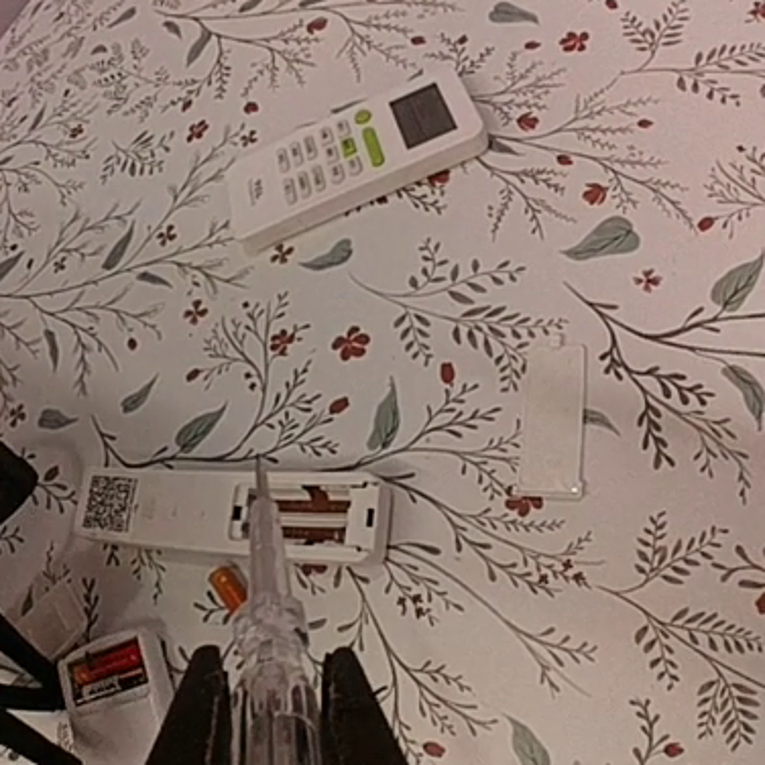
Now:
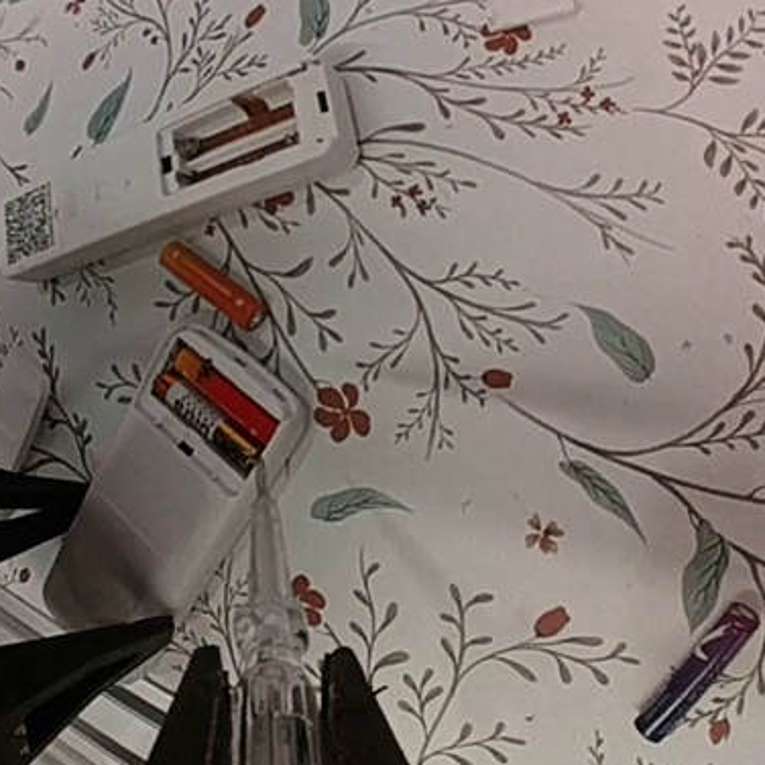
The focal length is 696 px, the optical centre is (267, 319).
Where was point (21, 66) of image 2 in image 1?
[133, 345]
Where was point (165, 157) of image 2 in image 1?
[238, 506]
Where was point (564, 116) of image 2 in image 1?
[544, 578]
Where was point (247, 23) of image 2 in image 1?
[331, 409]
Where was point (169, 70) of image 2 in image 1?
[258, 419]
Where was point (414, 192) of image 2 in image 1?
[416, 599]
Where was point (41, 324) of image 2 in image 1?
[92, 574]
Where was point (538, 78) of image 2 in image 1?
[535, 542]
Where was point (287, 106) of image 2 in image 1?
[343, 504]
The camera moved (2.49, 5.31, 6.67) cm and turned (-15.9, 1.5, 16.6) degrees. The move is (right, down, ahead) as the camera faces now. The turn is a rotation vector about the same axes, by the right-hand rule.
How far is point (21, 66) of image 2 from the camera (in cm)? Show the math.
Match in image 1: (133, 345)
Lens distortion: too large to triangulate
Estimated depth ≈ 29.9 cm
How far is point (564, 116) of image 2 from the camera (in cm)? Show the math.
Match in image 1: (544, 578)
Lens distortion: too large to triangulate
Estimated depth ≈ 17.5 cm
